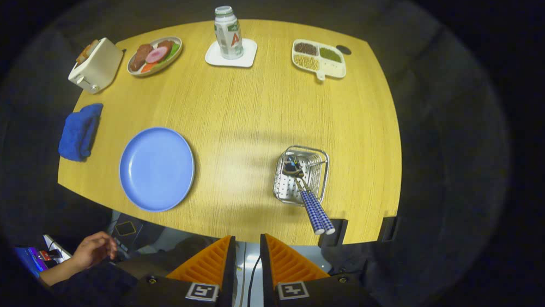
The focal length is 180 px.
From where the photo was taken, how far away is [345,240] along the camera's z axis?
13.41 inches

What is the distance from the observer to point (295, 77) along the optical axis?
0.423 m

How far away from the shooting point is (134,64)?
0.367 meters

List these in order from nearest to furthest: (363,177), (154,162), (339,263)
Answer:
1. (154,162)
2. (363,177)
3. (339,263)

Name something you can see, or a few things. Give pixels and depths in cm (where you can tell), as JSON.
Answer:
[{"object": "blue plate", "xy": [157, 169], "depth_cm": 33.4}, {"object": "wire cutlery holder", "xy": [301, 175]}, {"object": "counter", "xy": [246, 111], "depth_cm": 39.0}]

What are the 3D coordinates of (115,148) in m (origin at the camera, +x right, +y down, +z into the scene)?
(-0.408, -0.027, 0.338)

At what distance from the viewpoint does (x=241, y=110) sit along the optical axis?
0.390m

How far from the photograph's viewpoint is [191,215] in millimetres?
325

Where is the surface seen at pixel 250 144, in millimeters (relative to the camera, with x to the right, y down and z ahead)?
(-46, -22, 375)

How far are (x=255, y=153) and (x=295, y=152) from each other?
0.270 feet

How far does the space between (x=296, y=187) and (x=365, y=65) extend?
1.642ft

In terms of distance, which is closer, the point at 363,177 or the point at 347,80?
the point at 363,177

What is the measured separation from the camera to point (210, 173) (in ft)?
1.153

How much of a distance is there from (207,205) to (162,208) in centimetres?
9.7

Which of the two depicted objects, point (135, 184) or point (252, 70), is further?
point (252, 70)

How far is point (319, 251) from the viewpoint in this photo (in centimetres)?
104.7

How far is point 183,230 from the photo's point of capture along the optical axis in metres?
0.314

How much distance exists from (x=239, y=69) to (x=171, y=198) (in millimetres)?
394
